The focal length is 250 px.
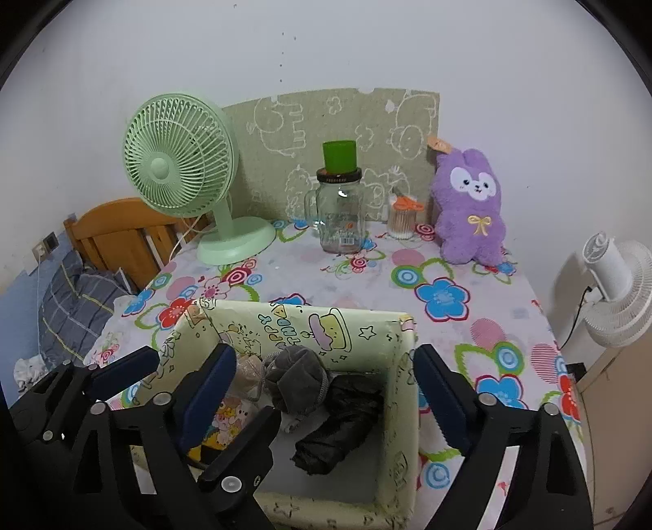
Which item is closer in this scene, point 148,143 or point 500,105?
point 148,143

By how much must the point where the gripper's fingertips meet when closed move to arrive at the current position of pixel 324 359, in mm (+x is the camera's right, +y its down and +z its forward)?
(-1, 37, 94)

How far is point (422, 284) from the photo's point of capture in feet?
1.165

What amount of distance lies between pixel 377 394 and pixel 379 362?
1.30 inches

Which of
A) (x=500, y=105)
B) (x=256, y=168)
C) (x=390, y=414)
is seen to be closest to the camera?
(x=390, y=414)

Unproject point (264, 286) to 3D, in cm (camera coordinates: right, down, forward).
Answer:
(-9.3, 1.1, 38.6)

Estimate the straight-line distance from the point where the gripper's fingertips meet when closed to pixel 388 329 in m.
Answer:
0.081

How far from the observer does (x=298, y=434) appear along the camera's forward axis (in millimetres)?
199

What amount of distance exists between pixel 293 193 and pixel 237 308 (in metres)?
0.392

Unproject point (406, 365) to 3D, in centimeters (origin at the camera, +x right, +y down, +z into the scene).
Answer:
(5.4, 5.7, 15.3)

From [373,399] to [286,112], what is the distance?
0.506 m

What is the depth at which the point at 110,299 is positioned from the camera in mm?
666

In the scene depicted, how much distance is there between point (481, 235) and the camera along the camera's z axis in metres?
0.350

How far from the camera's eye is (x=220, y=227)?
18.42 inches

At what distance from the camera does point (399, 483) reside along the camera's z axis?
96 mm

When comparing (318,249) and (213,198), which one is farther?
(318,249)

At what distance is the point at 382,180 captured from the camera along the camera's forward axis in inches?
18.82

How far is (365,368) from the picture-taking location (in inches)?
8.75

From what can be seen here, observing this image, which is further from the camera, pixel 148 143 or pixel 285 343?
pixel 148 143

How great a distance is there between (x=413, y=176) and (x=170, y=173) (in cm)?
44.0

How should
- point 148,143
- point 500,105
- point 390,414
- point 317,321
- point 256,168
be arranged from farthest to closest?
point 256,168, point 500,105, point 148,143, point 317,321, point 390,414

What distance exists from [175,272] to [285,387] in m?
0.388

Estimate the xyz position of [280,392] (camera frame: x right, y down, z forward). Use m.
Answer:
(-0.035, 0.090, 0.184)

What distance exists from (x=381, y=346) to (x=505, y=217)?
48.3cm

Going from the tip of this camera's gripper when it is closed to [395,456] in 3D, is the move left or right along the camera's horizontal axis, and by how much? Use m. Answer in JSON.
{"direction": "right", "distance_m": 0.041}

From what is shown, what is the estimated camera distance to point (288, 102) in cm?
40.6

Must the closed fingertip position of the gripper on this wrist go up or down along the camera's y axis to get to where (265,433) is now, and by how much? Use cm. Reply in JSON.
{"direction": "down", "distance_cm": 3.0}
